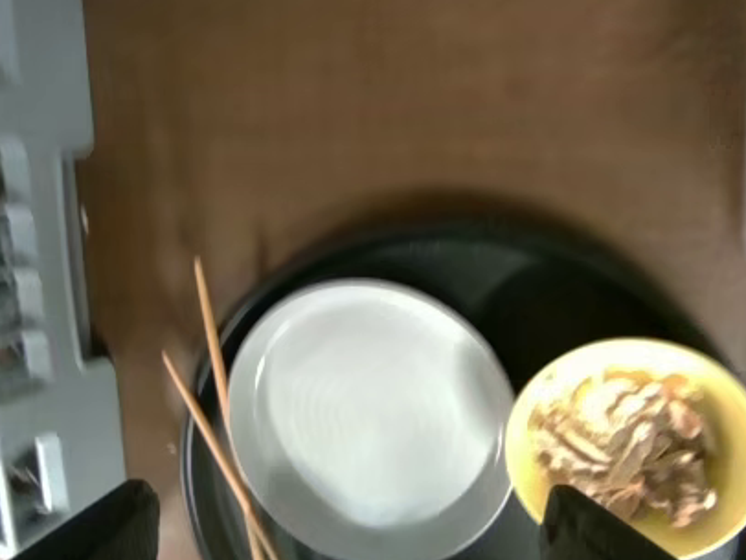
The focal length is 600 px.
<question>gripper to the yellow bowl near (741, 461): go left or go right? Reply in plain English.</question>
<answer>For alignment with the yellow bowl near (741, 461), the direction of travel is right.</answer>
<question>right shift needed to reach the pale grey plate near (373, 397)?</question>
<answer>yes</answer>
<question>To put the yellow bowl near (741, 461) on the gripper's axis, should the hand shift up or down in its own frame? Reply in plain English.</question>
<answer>In gripper coordinates, the vertical direction toward the yellow bowl near (741, 461) is down.</answer>
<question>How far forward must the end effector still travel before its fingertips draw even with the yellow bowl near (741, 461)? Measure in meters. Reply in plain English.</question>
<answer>For the fingertips to be even with the yellow bowl near (741, 461), the arm must advance 0.167 m.</answer>
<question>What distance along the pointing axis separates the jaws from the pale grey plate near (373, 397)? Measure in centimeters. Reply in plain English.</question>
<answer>In the pointing direction, the distance still to close between the jaws and the pale grey plate near (373, 397) is 25.3 cm.</answer>
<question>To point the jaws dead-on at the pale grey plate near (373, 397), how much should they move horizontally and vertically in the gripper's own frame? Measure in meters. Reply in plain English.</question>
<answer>To center the pale grey plate near (373, 397) on the tool axis, the gripper moves 0.017 m right and 0.149 m down.</answer>
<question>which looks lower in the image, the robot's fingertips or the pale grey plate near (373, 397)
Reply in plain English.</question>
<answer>In the image, the robot's fingertips appear lower than the pale grey plate near (373, 397).</answer>
